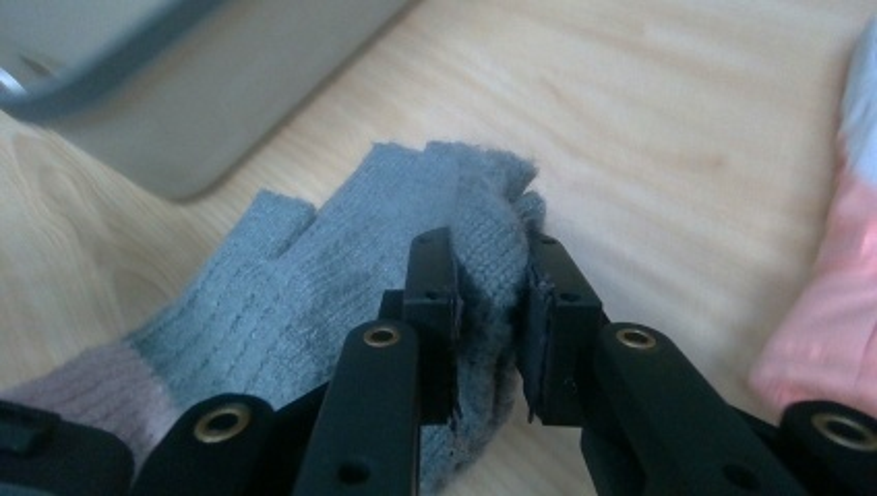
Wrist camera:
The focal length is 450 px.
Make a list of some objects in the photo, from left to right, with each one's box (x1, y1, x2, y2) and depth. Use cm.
1. gray plastic bin: [0, 0, 407, 198], 20.2 cm
2. pink fabric item: [751, 167, 877, 417], 12.2 cm

